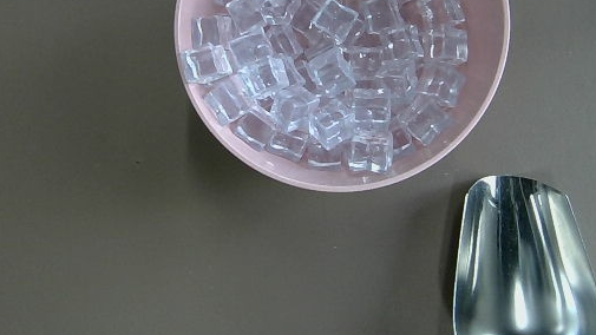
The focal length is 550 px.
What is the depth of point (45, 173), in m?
0.435
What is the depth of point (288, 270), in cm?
41.2
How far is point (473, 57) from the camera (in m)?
0.342
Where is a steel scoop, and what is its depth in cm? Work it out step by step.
Location: (528, 308)
Edge pixels: (454, 286), (595, 286)
Span in the image = 595 − 454 = 141 px
Real span ≈ 9.3 cm
Distance = focal length × real span / span in the image = 550 × 9.3 / 141 = 36.3 cm
